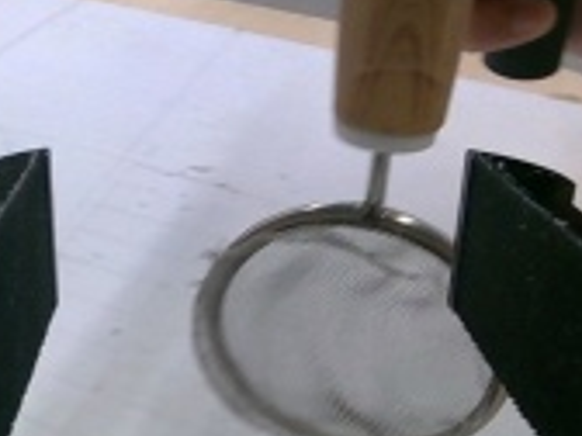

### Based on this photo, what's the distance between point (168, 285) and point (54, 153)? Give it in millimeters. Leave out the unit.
113

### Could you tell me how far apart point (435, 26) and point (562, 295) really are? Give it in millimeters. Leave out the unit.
66

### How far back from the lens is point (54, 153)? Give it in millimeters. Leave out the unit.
371

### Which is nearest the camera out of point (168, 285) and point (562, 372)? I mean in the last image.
point (562, 372)

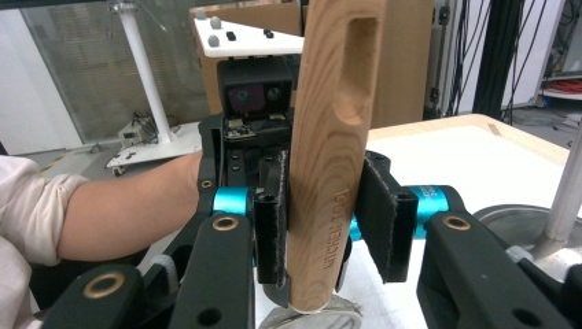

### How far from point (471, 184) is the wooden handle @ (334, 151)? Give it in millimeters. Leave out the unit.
418

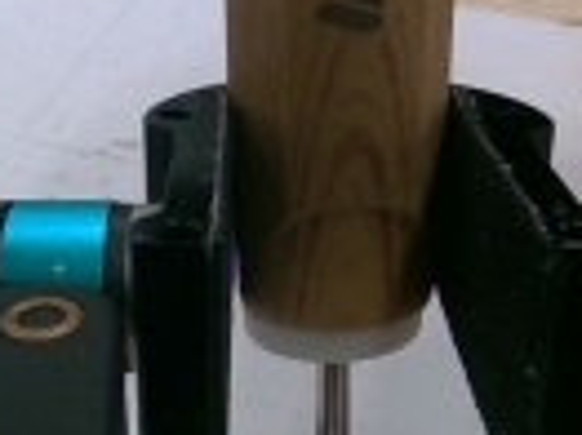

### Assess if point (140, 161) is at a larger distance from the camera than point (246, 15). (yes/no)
yes

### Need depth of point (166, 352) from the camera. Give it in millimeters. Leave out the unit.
72

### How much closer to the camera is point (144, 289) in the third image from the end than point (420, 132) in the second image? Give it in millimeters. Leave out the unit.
324

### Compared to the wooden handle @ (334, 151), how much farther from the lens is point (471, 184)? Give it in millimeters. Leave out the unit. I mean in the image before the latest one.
340

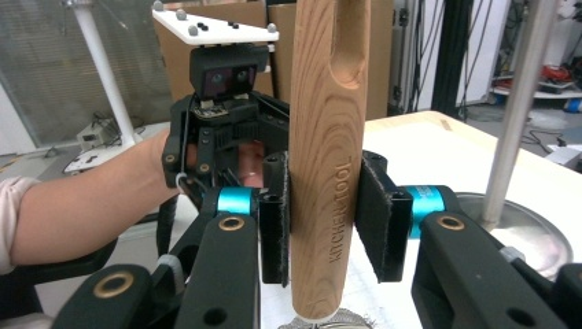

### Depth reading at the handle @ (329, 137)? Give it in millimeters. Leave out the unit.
81

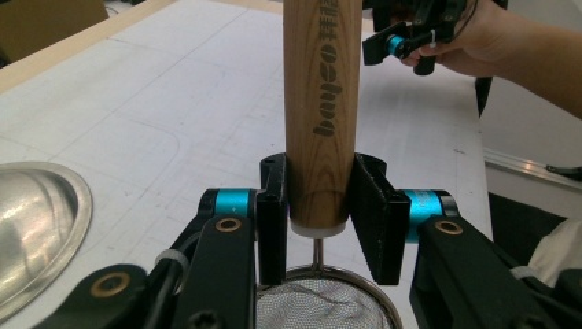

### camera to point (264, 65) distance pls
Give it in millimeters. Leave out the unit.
397

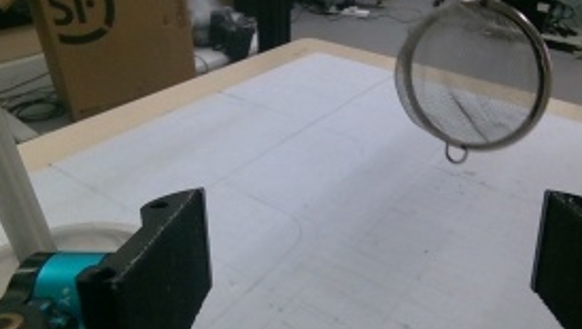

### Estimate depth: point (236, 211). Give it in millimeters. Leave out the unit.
353

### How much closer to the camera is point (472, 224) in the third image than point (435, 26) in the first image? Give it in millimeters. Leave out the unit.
48

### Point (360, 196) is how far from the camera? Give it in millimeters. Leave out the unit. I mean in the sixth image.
370

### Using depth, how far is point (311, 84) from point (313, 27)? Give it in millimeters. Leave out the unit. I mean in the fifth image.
15

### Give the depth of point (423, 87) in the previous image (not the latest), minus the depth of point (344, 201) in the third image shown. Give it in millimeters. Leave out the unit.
296

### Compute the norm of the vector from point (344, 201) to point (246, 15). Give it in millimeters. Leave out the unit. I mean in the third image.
19

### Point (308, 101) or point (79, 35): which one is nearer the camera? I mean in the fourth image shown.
point (308, 101)

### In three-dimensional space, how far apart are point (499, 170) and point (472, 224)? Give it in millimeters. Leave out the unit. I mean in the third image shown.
7

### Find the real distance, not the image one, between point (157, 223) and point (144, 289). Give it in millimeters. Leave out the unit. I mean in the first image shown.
44

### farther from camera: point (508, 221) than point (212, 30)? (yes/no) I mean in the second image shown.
yes

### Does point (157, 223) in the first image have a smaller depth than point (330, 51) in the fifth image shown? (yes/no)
no

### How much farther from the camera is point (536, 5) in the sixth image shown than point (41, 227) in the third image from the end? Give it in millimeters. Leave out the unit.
2493

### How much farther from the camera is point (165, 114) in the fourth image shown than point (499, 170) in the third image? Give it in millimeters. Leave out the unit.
2482

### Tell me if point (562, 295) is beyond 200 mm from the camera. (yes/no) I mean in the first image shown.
no

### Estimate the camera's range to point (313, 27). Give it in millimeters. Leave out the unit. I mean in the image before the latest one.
82

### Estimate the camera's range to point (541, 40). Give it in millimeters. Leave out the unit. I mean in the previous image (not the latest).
284

